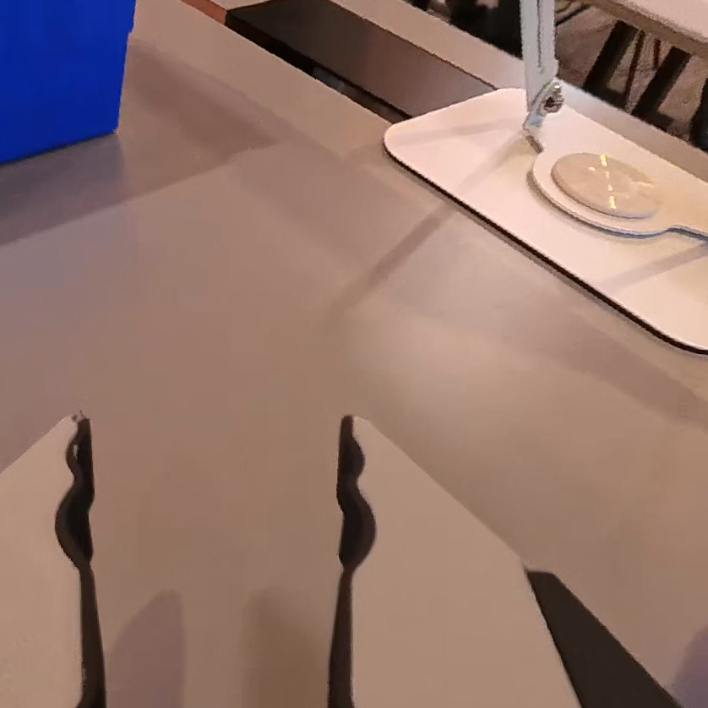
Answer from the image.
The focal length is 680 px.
Of the two, the spot at column 269, row 1 and the spot at column 606, row 356, which one is farther back?
Options: the spot at column 606, row 356 | the spot at column 269, row 1
Answer: the spot at column 269, row 1
Need depth of the spot at column 438, row 705 from the camera.
Options: 0.02 m | 0.01 m | 0.07 m | 0.04 m
Answer: 0.07 m
Could you figure out which of the spot at column 601, row 77 and the spot at column 291, row 645 is farther away?
Options: the spot at column 601, row 77 | the spot at column 291, row 645
Answer: the spot at column 601, row 77
Please tell me the depth of the spot at column 574, row 356 as seen from the camera.
Options: 0.56 m | 0.34 m
Answer: 0.34 m
